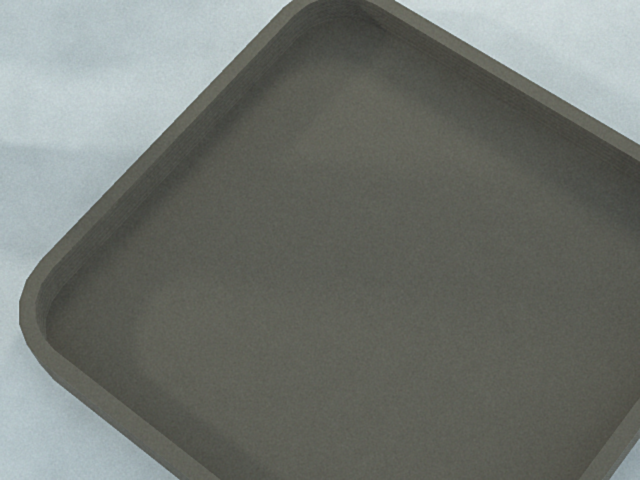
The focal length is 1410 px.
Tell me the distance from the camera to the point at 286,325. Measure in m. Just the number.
0.603
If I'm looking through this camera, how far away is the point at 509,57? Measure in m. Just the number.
0.661
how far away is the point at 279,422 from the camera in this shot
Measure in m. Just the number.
0.583
